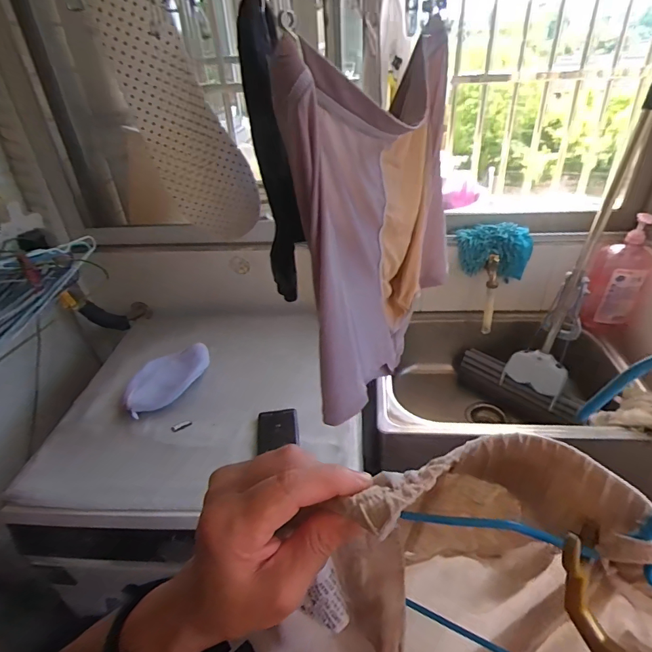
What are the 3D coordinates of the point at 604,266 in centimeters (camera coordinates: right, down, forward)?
(67.4, -14.4, 102.9)

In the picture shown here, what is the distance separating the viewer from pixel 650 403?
0.86m

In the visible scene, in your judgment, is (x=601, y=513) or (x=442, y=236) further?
(x=442, y=236)

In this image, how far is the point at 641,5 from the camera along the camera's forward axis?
1246 millimetres

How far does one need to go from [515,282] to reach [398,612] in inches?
40.27

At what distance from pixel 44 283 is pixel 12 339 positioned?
18.9cm

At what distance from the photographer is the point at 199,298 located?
44.16 inches

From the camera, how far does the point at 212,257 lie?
44.58 inches

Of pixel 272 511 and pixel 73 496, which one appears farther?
pixel 73 496

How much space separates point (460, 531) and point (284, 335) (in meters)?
1.00

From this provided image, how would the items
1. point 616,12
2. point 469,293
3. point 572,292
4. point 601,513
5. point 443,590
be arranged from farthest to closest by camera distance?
point 616,12 > point 469,293 > point 572,292 > point 443,590 > point 601,513

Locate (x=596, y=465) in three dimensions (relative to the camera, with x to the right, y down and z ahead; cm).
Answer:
(11.5, 5.9, 18.0)

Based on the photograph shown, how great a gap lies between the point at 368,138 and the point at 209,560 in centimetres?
32.7

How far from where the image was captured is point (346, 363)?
1.270 feet

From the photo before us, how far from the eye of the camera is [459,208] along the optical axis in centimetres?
132.8

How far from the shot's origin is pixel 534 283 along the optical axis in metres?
1.10

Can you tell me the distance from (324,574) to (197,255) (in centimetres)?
98.9

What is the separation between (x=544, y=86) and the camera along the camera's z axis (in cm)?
139.2

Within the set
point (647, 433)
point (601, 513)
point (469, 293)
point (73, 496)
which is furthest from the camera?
point (469, 293)

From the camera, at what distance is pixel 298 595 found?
0.21m

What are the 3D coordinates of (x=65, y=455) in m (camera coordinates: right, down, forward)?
(-0.450, 0.224, 0.733)

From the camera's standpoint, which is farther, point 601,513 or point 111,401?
point 111,401

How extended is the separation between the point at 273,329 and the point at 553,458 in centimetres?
104.7
